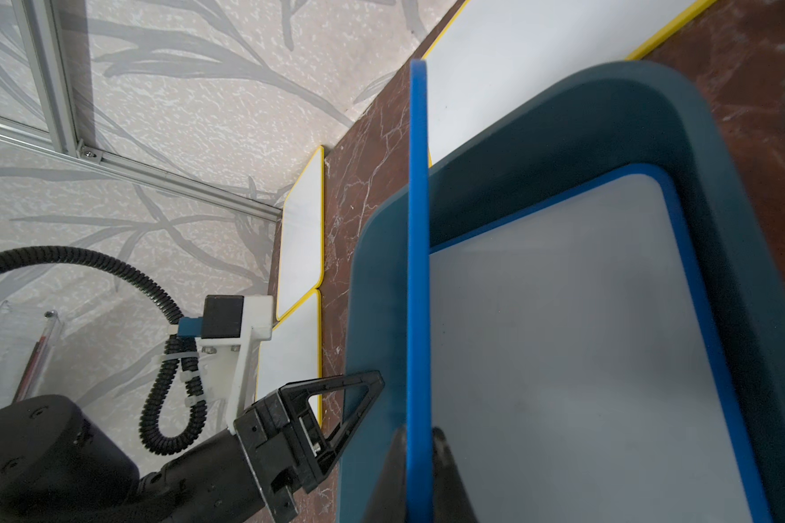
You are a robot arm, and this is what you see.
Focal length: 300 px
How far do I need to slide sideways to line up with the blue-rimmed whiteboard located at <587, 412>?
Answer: right: 9.6 centimetres
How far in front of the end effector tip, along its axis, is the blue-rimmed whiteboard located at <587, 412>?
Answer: 5.6 centimetres
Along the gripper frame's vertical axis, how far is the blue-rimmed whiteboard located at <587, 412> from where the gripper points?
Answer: down: 5.5 centimetres
